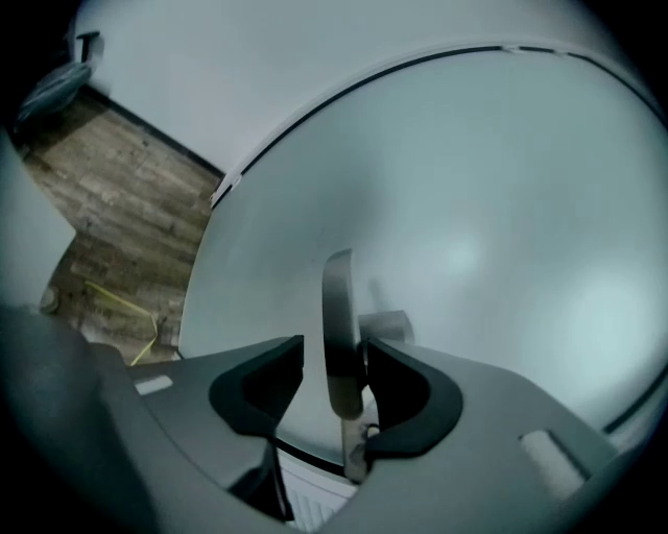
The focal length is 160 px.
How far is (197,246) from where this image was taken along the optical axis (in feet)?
2.50

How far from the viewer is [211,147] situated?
0.68 metres

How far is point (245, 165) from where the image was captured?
62.1 centimetres

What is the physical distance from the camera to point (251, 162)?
0.59m

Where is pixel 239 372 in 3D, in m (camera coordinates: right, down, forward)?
(-0.034, 0.038, 0.044)

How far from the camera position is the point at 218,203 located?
79.2 centimetres

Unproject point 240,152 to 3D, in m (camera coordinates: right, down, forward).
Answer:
(-0.555, -0.662, 0.729)

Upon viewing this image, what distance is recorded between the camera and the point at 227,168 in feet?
2.78

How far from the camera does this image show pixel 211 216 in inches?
31.83

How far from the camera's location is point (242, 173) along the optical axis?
0.65 meters

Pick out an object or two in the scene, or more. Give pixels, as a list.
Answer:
- thin yellow cable (117, 297)
- frosted glass door (470, 209)
- metal door handle (339, 313)
- wooden floor (115, 198)
